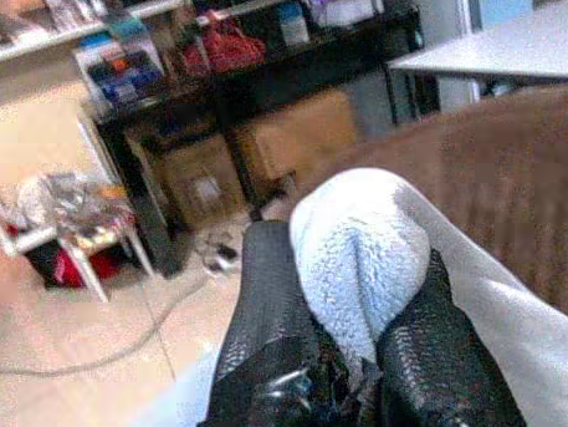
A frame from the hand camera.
What's the distance to point [559, 318] from the camera position in metres? Reply in plain English.
=> Roughly 0.103 m.
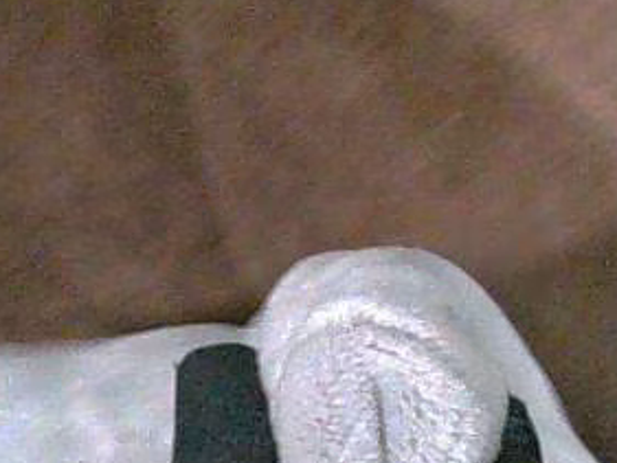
What's the distance to point [233, 404] from the camera position in metres? Reply in plain English.
=> Roughly 0.073 m.
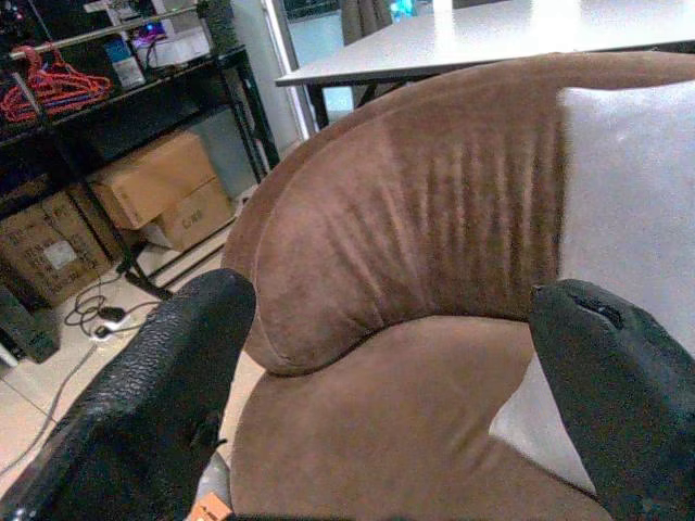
What's the distance to point [645, 168] from the camera position in metres? Reply in plain English.
=> Roughly 0.348 m.
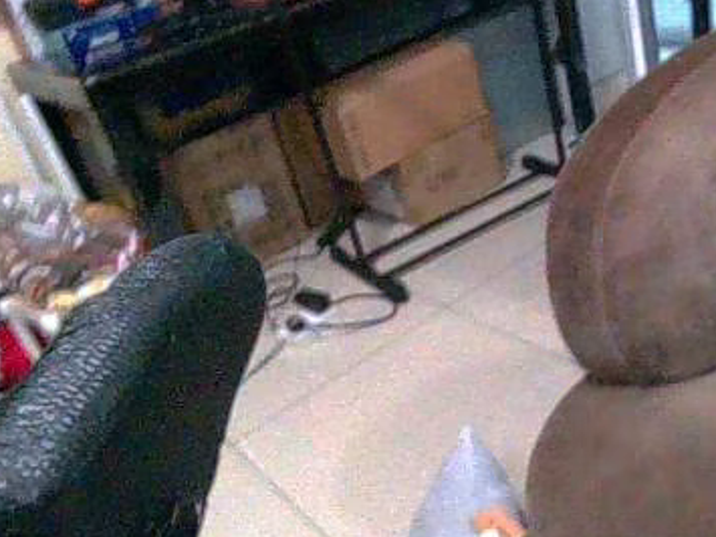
What's the distance to point [5, 253] from the camera position in metres? Reply in plain English.
=> Roughly 1.807 m.
